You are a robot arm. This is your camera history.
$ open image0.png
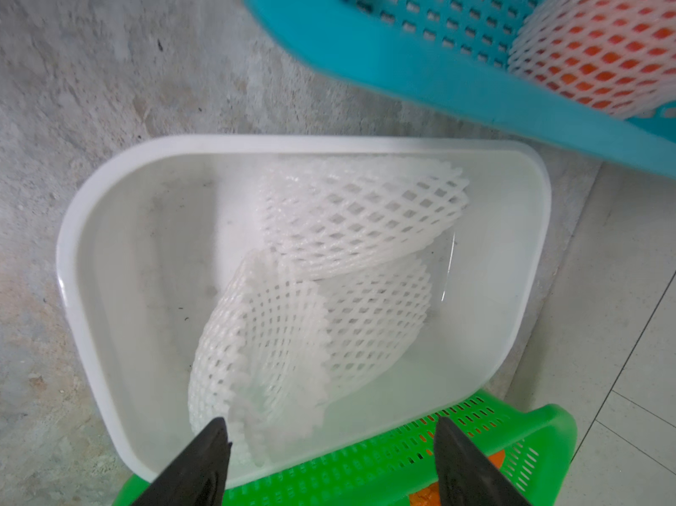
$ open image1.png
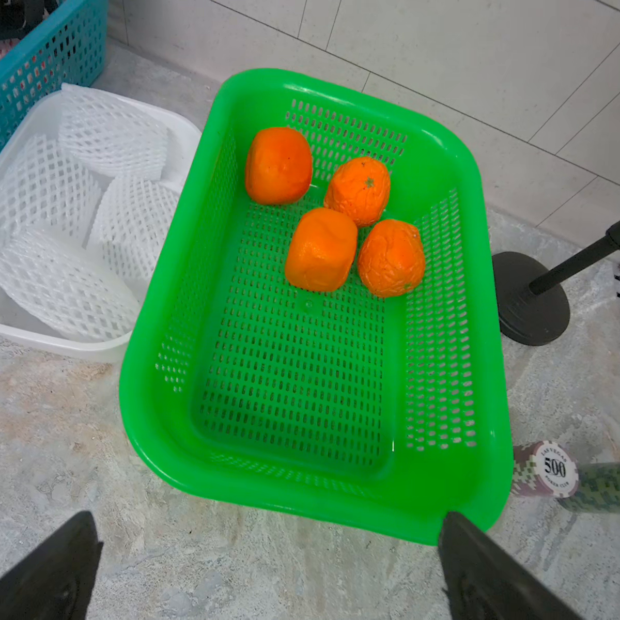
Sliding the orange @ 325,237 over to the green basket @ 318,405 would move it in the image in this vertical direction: down.
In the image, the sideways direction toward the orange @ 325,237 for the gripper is right.
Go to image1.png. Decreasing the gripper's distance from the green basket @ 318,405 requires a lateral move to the right.
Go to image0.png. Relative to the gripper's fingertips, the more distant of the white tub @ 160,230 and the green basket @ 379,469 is the white tub.
